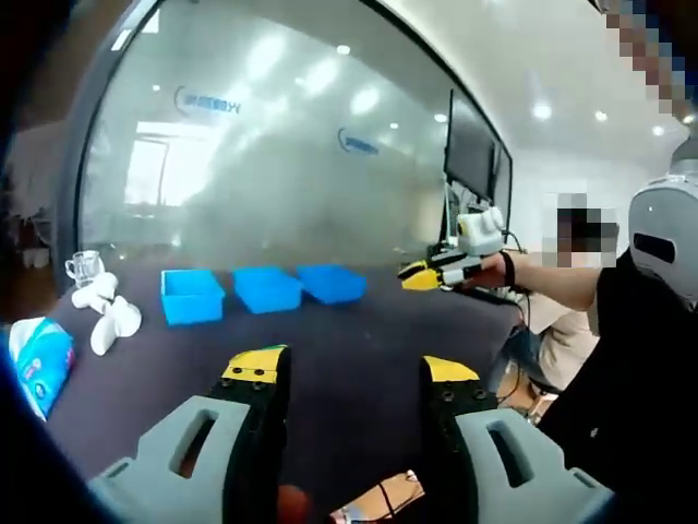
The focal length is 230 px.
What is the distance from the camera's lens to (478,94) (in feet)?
5.52

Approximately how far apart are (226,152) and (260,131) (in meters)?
0.14

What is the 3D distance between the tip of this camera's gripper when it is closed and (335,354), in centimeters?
22.8

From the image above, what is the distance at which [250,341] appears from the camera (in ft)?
1.03

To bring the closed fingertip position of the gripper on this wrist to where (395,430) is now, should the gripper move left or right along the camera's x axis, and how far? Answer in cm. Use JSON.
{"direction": "right", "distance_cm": 4.4}

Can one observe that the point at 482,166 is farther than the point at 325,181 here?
Yes

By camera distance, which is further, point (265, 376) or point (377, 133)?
point (377, 133)

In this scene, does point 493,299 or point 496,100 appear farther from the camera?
point 496,100

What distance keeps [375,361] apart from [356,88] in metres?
1.04

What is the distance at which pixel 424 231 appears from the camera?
141.6 cm

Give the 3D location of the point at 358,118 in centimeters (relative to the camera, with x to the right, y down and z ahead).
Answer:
(1.2, -58.8, 90.2)

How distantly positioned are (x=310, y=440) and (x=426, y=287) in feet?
0.90

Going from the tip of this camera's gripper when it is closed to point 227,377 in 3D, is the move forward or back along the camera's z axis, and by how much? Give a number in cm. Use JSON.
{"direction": "back", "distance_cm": 5.3}

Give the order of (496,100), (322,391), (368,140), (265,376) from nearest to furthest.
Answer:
(265,376) < (322,391) < (368,140) < (496,100)

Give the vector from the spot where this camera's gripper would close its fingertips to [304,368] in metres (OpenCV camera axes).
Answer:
(-0.066, 0.106, 0.153)

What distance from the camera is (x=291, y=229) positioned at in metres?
0.81

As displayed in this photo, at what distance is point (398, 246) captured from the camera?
1.26 meters

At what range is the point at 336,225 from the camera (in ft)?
3.11

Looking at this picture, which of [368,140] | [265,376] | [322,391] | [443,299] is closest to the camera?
[265,376]

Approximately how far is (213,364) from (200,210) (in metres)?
0.52

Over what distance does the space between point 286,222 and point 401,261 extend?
2.428ft

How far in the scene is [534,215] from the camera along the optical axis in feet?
9.09

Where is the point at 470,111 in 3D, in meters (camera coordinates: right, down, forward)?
(0.523, -0.636, 0.817)

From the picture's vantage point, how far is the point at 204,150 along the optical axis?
54.2cm

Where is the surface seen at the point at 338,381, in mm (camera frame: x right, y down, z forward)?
(-22, 165, 261)

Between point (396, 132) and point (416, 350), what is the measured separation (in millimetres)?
1073

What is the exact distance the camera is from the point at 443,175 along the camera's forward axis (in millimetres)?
1454
